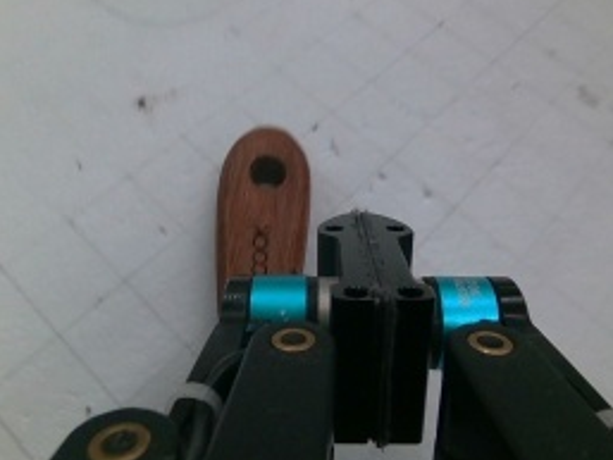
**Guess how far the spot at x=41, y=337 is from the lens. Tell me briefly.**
0.121 m from the camera.

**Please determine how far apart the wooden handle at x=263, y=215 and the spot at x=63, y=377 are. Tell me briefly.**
It comes to 0.059 m.

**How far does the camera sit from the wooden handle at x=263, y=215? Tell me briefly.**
About 0.122 m from the camera.

